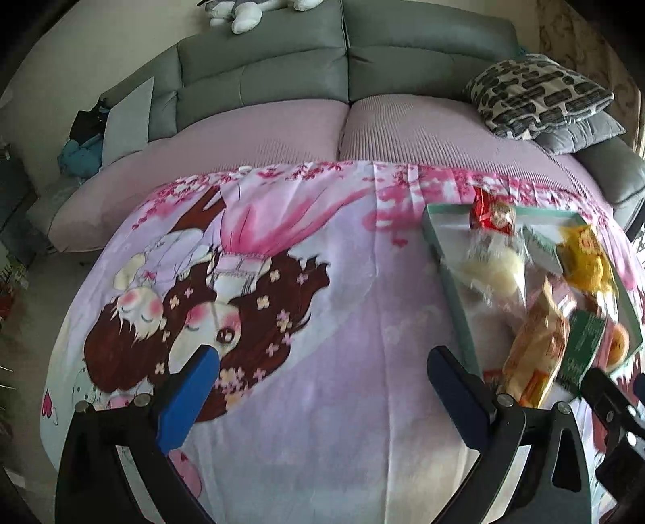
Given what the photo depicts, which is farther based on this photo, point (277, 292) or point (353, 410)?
point (277, 292)

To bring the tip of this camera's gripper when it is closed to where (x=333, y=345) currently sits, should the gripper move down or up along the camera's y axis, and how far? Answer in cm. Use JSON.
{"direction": "down", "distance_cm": 2.0}

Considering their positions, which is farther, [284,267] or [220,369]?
[284,267]

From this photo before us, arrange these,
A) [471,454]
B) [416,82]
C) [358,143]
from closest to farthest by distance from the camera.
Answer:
[471,454] < [358,143] < [416,82]

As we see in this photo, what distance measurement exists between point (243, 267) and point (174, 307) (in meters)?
0.09

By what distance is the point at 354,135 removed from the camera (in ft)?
1.55

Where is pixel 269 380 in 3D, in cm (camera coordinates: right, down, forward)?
(-4.1, 8.2, 18.4)

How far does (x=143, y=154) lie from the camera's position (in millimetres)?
714

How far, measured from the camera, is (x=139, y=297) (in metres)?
0.24

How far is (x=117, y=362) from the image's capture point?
194 millimetres

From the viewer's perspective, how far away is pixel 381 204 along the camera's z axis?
0.29m

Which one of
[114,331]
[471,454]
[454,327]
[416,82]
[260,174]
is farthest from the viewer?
[416,82]

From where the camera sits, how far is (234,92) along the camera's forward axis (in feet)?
2.39

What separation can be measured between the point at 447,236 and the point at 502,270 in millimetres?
105

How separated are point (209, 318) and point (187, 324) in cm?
2.7

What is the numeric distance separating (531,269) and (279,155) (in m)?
0.46

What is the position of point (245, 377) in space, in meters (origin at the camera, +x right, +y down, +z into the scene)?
(-0.063, 0.083, 0.187)

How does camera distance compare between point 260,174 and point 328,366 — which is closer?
point 328,366

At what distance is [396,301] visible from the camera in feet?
0.69

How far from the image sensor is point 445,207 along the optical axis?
24.0 cm

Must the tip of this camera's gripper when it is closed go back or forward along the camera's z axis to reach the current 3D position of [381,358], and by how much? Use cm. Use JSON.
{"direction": "forward", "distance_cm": 5.2}

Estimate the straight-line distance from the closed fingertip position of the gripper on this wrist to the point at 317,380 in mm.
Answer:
66

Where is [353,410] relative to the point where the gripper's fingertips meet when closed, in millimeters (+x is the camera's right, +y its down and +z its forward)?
(24, 63, 31)

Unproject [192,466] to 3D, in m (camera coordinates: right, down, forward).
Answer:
(-0.106, 0.155, 0.138)

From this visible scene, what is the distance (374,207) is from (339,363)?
0.19 metres

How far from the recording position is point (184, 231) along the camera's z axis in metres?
0.30

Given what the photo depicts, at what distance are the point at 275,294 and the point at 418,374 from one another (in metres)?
0.15
